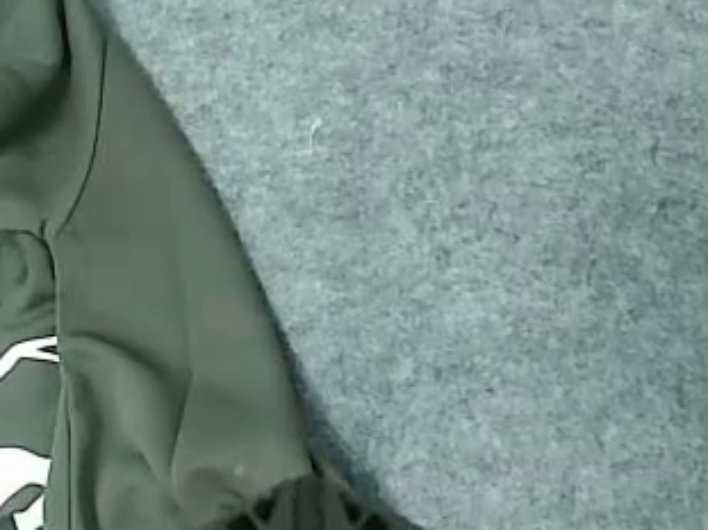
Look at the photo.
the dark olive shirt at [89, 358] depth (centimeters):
33
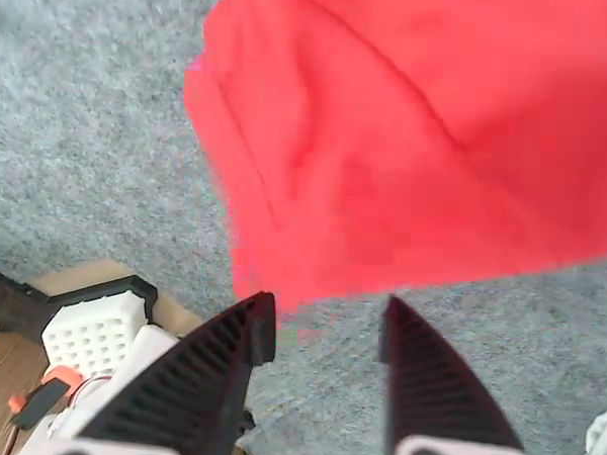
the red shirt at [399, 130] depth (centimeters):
16
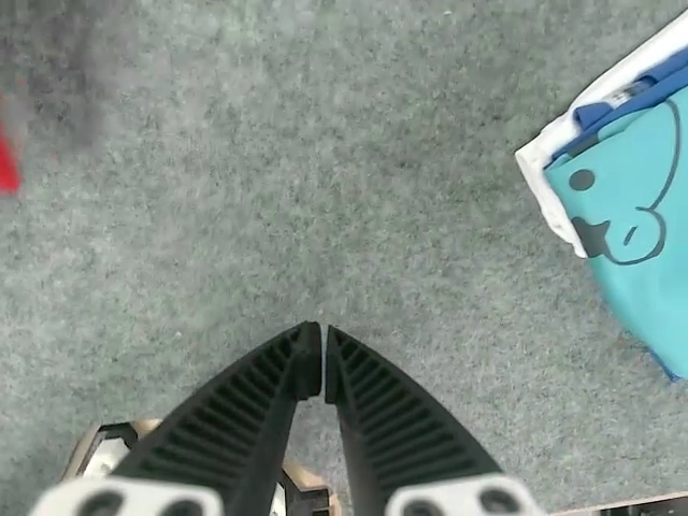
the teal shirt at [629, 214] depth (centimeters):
22
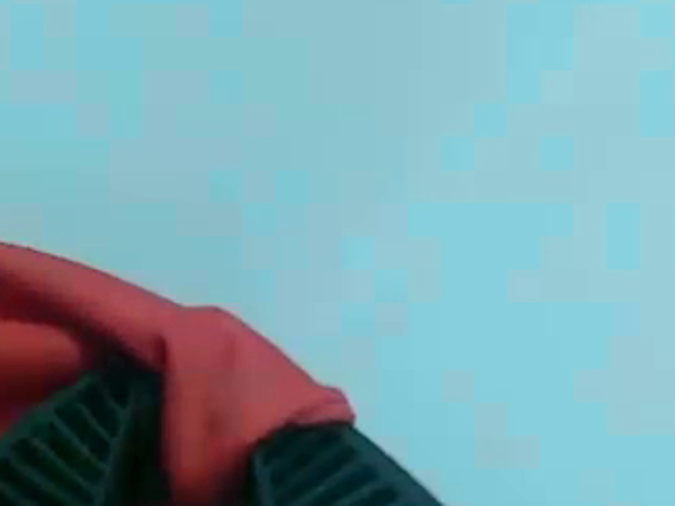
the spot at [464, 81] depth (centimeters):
60
